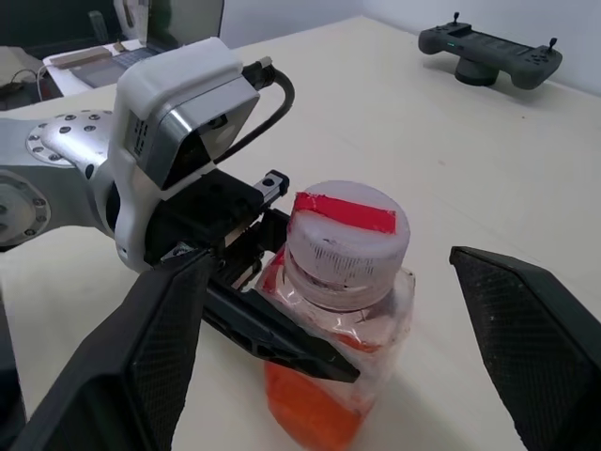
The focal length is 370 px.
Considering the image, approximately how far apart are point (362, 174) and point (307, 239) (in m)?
0.320

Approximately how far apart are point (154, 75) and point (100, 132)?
98 mm

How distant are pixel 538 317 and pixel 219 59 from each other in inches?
4.79

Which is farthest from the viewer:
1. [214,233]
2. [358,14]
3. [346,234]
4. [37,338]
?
[358,14]

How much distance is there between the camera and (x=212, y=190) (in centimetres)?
17.0

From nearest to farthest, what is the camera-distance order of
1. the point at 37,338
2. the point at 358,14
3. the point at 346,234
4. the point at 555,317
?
1. the point at 555,317
2. the point at 346,234
3. the point at 37,338
4. the point at 358,14

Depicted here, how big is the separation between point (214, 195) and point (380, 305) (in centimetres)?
8.7

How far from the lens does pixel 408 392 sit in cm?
24.5

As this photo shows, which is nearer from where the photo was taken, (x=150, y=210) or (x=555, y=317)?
(x=555, y=317)

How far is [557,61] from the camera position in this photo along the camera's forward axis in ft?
1.682

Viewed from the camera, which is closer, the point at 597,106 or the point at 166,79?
the point at 166,79

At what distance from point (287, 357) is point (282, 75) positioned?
0.414ft

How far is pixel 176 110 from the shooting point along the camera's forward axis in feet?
0.380

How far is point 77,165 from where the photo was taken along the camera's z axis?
18.2 centimetres

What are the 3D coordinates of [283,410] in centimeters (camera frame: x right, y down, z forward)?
(-0.6, 9.6, 19.2)

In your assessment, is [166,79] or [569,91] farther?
[569,91]

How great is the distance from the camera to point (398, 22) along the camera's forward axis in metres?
0.771

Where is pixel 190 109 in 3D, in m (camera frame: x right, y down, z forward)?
(-0.034, -0.038, 0.118)

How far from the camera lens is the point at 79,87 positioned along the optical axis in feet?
2.988

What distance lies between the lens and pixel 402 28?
77.1 cm

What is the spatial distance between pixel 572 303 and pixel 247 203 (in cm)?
12.7

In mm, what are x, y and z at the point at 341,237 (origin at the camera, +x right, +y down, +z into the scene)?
(13, 3, 109)

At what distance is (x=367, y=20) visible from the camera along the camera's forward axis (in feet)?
2.673
